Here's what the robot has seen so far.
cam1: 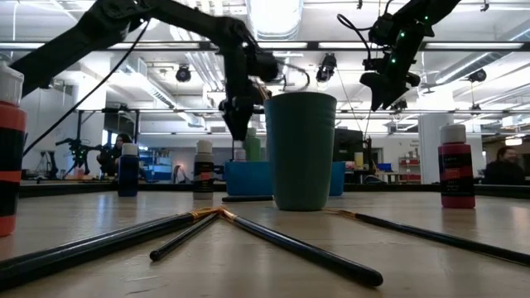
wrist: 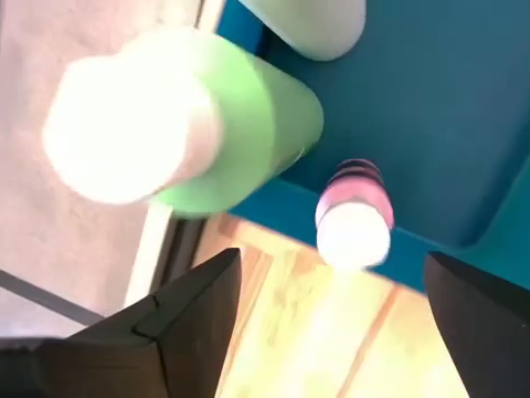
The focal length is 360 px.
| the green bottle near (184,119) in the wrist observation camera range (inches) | 2.8 |
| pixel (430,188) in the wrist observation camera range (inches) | 8.3 |
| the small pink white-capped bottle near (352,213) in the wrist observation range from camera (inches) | 5.0 |
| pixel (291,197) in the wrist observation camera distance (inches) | 8.5 |
